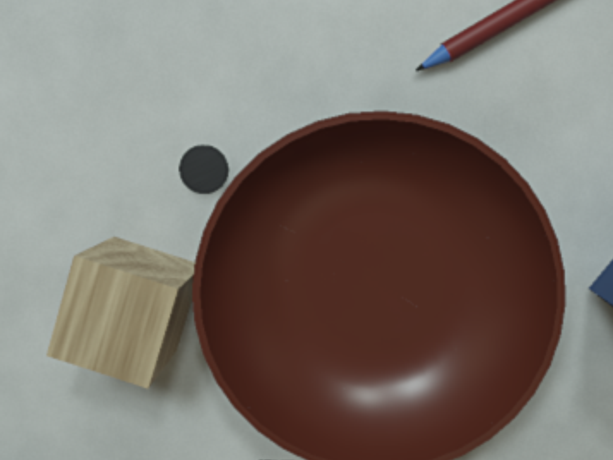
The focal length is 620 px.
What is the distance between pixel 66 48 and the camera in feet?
0.822

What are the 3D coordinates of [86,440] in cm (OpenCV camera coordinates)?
(-9.6, 9.1, 27.9)

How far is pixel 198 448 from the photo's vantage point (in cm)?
27.6

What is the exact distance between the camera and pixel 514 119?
9.63 inches

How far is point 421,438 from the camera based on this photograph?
246mm

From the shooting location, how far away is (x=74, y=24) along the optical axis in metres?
0.249

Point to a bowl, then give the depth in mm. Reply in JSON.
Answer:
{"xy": [378, 292], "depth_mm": 256}

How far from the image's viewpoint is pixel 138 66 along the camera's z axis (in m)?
0.250

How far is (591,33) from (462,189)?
0.266ft

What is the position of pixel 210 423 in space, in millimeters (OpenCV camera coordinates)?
(-41, 83, 274)

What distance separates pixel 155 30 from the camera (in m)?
0.247

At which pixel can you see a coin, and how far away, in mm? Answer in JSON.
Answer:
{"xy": [203, 169], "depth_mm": 254}

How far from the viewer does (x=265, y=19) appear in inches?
9.60

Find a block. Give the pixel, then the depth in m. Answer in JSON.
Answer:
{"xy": [122, 311], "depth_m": 0.226}
